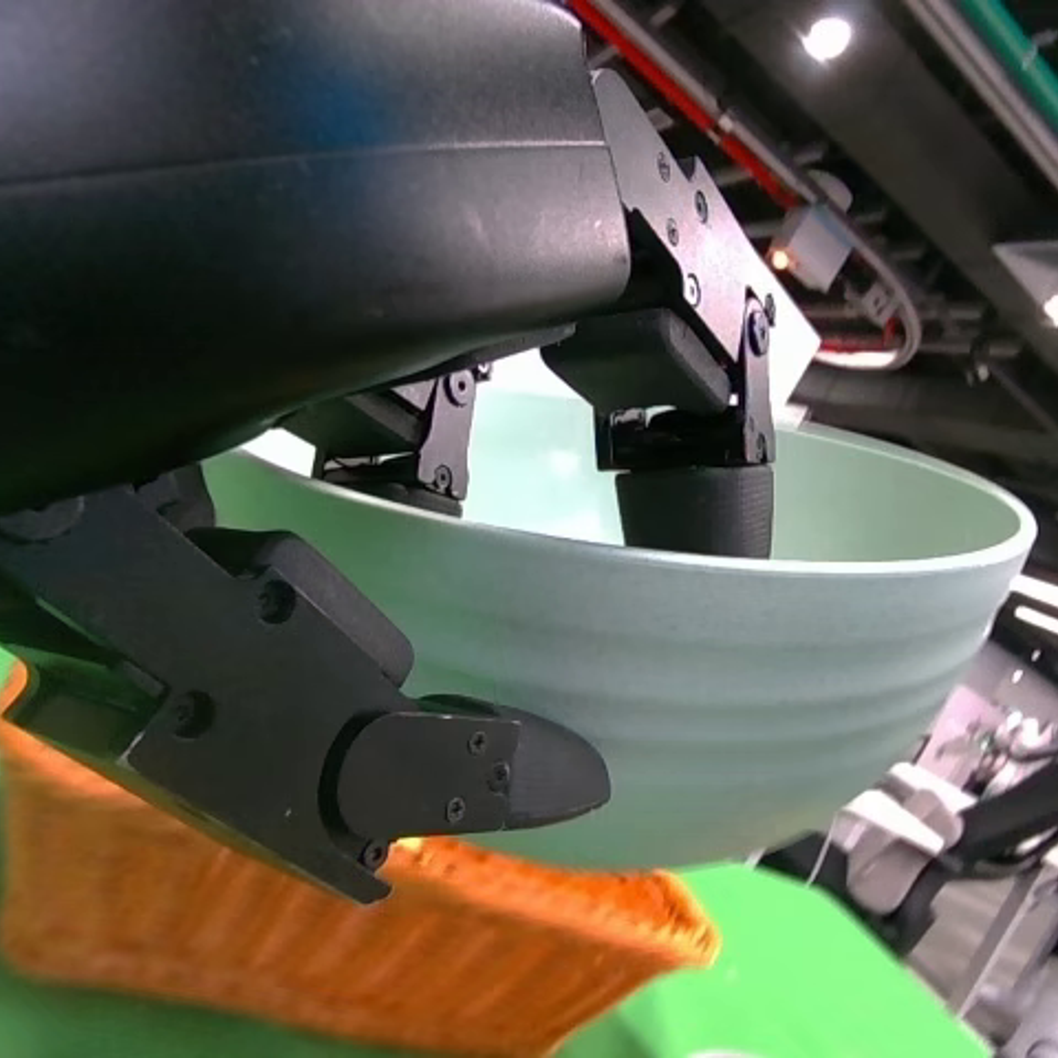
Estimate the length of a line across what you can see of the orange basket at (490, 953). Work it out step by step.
True size ≈ 23.1 cm
Edges: (4, 814), (607, 1008)
Size in the image = √((607 - 4)² + (1008 - 814)²) = 633 px
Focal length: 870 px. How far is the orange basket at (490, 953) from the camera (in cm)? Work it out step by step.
Depth = focal length · true size / size in the image = 870 · 23.1 / 633 = 31.7 cm
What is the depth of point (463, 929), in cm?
31.2
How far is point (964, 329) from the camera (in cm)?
477.3
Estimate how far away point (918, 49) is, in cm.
341.7
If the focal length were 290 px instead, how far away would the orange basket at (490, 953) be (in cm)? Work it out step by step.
Depth = focal length · true size / size in the image = 290 · 23.1 / 633 = 10.6 cm
